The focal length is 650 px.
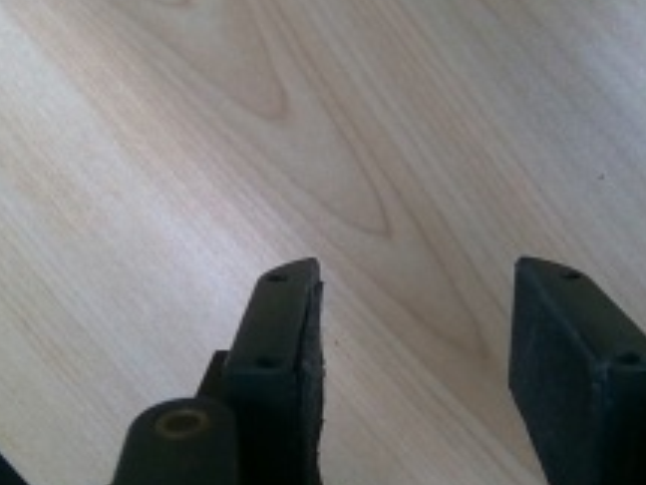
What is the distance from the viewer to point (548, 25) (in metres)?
0.16

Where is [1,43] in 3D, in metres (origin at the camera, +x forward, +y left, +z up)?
(0.171, 0.081, 0.050)

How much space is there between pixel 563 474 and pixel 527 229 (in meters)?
0.09

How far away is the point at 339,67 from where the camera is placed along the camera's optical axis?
0.535ft

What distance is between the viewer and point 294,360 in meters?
0.07

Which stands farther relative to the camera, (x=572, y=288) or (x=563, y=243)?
(x=563, y=243)

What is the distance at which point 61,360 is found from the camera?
177 mm

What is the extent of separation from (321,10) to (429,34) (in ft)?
0.09

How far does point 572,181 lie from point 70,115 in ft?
0.42

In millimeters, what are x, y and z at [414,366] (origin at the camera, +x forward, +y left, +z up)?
(167, -24, -32)

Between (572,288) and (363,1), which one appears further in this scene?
(363,1)

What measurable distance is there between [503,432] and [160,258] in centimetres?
10.0

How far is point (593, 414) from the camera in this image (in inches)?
2.79

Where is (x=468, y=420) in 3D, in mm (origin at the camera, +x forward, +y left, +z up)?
(166, -38, -47)

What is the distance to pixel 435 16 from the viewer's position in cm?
16.0

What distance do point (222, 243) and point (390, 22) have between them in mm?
70

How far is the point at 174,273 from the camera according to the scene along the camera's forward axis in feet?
0.56

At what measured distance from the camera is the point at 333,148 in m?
0.17

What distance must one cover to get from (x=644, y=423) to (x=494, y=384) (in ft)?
0.32

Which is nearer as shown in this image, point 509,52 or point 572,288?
point 572,288

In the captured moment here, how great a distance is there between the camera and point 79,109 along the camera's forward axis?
17.1cm
